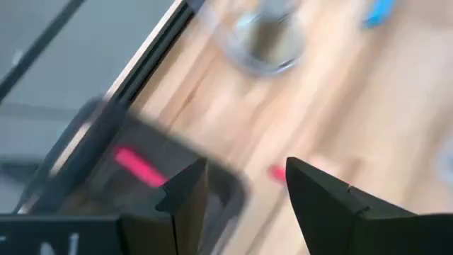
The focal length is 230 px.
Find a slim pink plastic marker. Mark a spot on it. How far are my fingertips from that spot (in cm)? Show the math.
Where the fingertips would meet: at (249, 169), depth ≈ 11.0 cm
Slim pink plastic marker: at (139, 168), depth ≈ 30.0 cm
Ahead = object depth - fingertip depth = 30.0 - 11.0 = 19.0 cm
Right of the fingertips ≈ -12.7 cm
Down from the fingertips ≈ 3.1 cm
Straight-line distance = √(ahead² + right² + down²) = √(19.0² + (-12.7)² + 3.1²) = 23.1 cm
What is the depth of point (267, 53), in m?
0.325
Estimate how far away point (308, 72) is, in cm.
33.1
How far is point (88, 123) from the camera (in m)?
0.244
